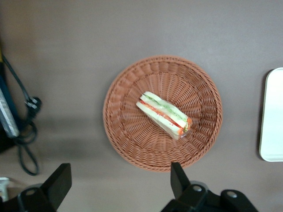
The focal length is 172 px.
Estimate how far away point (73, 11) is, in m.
0.43
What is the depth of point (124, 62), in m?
0.45
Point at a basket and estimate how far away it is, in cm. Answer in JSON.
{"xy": [128, 133], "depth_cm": 47.2}
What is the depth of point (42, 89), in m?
0.47
